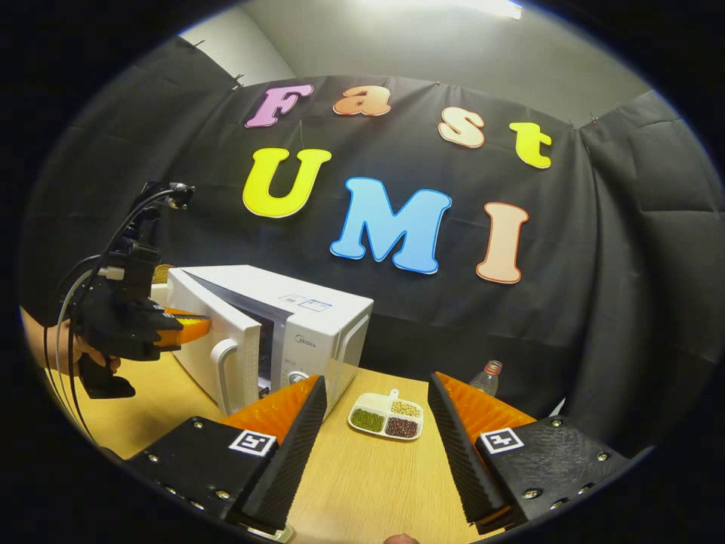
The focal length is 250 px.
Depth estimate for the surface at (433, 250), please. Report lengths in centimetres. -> About 71.4 centimetres
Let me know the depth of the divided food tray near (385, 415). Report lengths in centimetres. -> About 41.9 centimetres
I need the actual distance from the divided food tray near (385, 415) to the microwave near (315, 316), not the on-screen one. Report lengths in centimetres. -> About 28.7 centimetres
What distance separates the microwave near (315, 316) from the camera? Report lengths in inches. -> About 14.6 inches
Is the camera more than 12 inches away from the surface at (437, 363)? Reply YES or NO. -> YES
